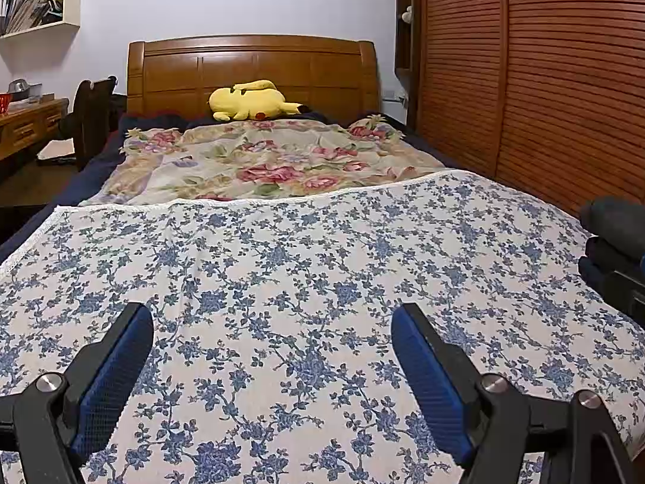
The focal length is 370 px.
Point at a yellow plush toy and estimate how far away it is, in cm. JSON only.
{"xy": [251, 101], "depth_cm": 177.1}
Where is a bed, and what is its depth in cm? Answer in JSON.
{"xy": [281, 279], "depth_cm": 62.8}
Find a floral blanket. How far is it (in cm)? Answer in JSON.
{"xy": [269, 160], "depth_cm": 132.5}
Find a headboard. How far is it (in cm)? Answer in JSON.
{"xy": [251, 71], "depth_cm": 190.0}
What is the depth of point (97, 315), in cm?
51.7
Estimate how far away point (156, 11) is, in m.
1.790
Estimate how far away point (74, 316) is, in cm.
51.0
